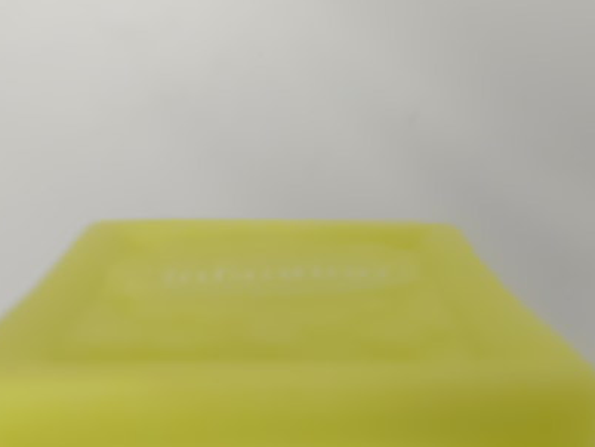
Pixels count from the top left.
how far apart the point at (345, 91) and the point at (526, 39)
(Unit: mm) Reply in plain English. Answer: Estimated: 82 mm.
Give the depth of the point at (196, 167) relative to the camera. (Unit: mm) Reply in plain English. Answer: Around 349 mm.
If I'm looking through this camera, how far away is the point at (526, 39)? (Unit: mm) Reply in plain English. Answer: About 340 mm.
